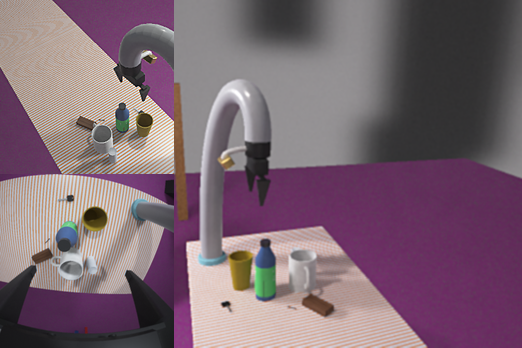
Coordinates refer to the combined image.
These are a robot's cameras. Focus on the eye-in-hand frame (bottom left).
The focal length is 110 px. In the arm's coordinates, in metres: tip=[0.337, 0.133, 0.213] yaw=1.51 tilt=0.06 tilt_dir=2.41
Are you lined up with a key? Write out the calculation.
Key: at (68, 198)
Where the gripper would land: (78, 224)
Offset right in the picture ≈ -0.039 m
Offset up in the picture ≈ 0.095 m
Picture right, in the arm's axes = (cos(yaw), sin(yaw)) = (cos(1.51), sin(1.51)) = (0.061, 0.998)
Picture up, in the arm's axes = (-sin(yaw), cos(yaw)) = (-0.998, 0.061)
Move = offset right × picture right + offset up × picture up = -0.039 × (0.061, 0.998) + 0.095 × (-0.998, 0.061) = (-0.097, -0.033) m
New position = tip + move = (0.337, 0.133) + (-0.097, -0.033) = (0.240, 0.100) m
Length of the move = √((-0.097)² + (-0.033)²) = 0.102 m
Lined up (within 0.02 m)? 0.102 ≥ 0.02, so no
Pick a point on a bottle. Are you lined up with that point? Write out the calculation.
Bottle: at (67, 234)
Where the gripper would land: (78, 224)
Offset right in the picture ≈ -0.030 m
Offset up in the picture ≈ 0.000 m
Picture right, in the arm's axes = (cos(yaw), sin(yaw)) = (cos(1.51), sin(1.51)) = (0.061, 0.998)
Picture up, in the arm's axes = (-sin(yaw), cos(yaw)) = (-0.998, 0.061)
Move = offset right × picture right + offset up × picture up = -0.030 × (0.061, 0.998) + 0.000 × (-0.998, 0.061) = (-0.002, -0.030) m
New position = tip + move = (0.337, 0.133) + (-0.002, -0.030) = (0.335, 0.103) m
Length of the move = √((-0.002)² + (-0.030)²) = 0.030 m
Lined up (within 0.02 m)? 0.030 ≥ 0.02, so no
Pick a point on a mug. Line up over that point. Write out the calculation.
Mug: at (70, 267)
Where the gripper would land: (78, 224)
Offset right in the picture ≈ -0.027 m
Offset up in the picture ≈ -0.174 m
Picture right, in the arm's axes = (cos(yaw), sin(yaw)) = (cos(1.51), sin(1.51)) = (0.061, 0.998)
Picture up, in the arm's axes = (-sin(yaw), cos(yaw)) = (-0.998, 0.061)
Move = offset right × picture right + offset up × picture up = -0.027 × (0.061, 0.998) + (-0.174) × (-0.998, 0.061) = (0.172, -0.038) m
New position = tip + move = (0.337, 0.133) + (0.172, -0.038) = (0.509, 0.095) m
Length of the move = √(0.172² + (-0.038)²) = 0.176 m
Lined up already (within 0.02 m)? 0.176 ≥ 0.02, so no
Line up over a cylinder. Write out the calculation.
Cylinder: at (91, 265)
Where the gripper would land: (78, 224)
Offset right in the picture ≈ 0.052 m
Offset up in the picture ≈ -0.130 m
Picture right, in the arm's axes = (cos(yaw), sin(yaw)) = (cos(1.51), sin(1.51)) = (0.061, 0.998)
Picture up, in the arm's axes = (-sin(yaw), cos(yaw)) = (-0.998, 0.061)
Move = offset right × picture right + offset up × picture up = 0.052 × (0.061, 0.998) + (-0.130) × (-0.998, 0.061) = (0.133, 0.044) m
New position = tip + move = (0.337, 0.133) + (0.133, 0.044) = (0.470, 0.177) m
Length of the move = √(0.133² + 0.044²) = 0.140 m
Lined up already (within 0.02 m)? 0.140 ≥ 0.02, so no
